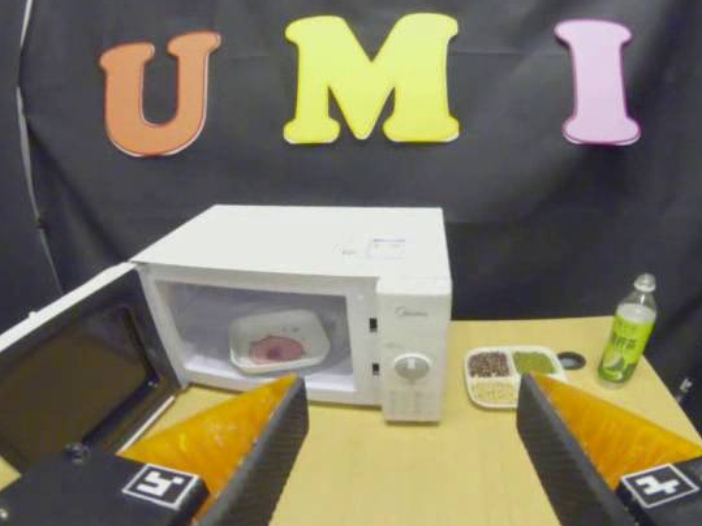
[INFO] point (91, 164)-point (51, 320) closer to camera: Point (51, 320).
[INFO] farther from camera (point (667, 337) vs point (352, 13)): Point (667, 337).
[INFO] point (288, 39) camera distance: 74.5 cm.
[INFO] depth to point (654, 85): 63.0 cm.
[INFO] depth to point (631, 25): 58.4 cm.
